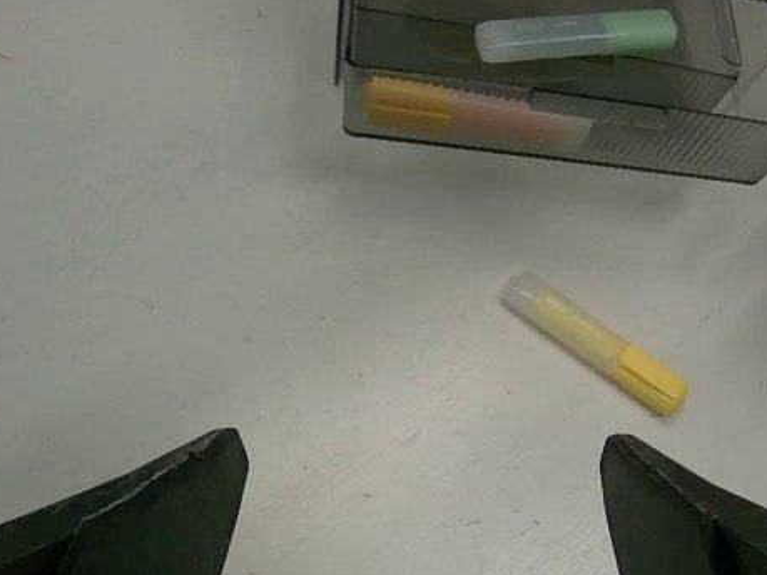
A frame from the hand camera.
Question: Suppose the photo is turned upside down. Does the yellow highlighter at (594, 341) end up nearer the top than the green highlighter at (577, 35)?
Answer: yes

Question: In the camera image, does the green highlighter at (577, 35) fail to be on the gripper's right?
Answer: no

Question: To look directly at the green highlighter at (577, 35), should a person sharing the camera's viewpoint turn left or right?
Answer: right

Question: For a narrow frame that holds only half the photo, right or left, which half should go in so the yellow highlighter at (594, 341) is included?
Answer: right

